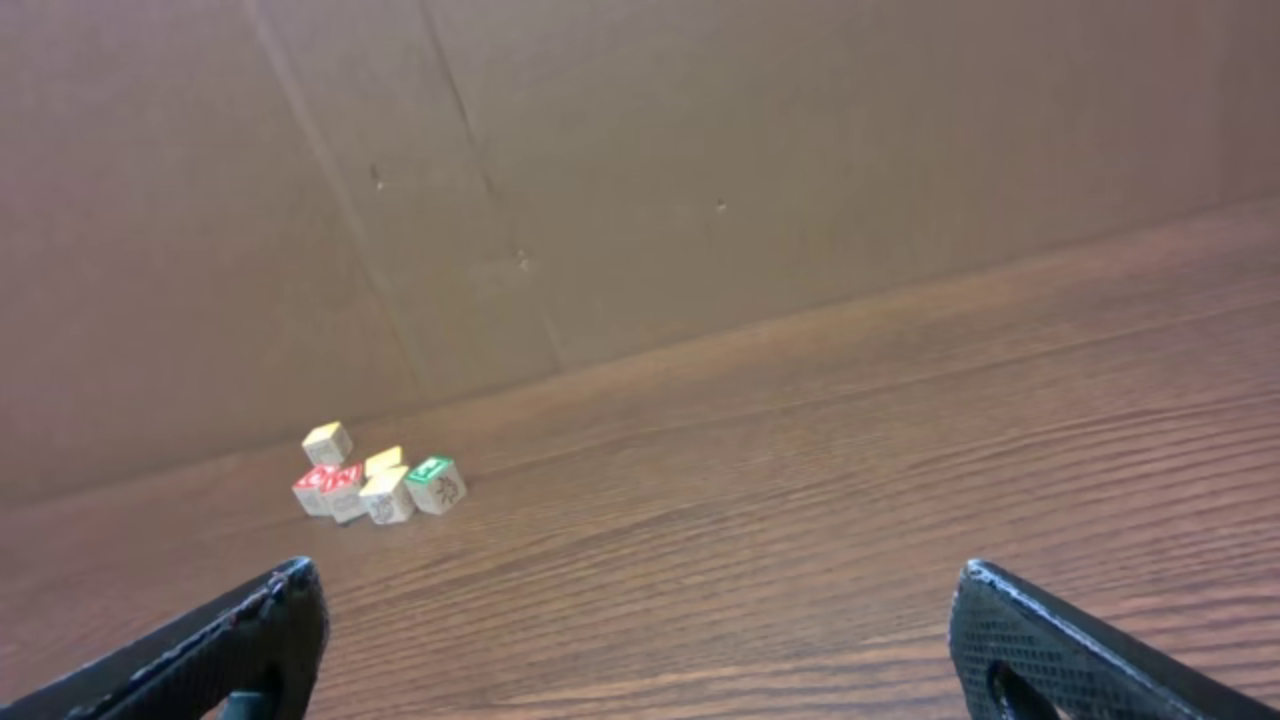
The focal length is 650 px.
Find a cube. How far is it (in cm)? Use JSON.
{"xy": [327, 447], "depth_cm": 60.7}
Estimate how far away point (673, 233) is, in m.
0.601
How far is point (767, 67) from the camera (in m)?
0.537
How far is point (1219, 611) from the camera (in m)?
0.254
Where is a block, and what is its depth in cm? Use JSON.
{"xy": [437, 489], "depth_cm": 48.2}
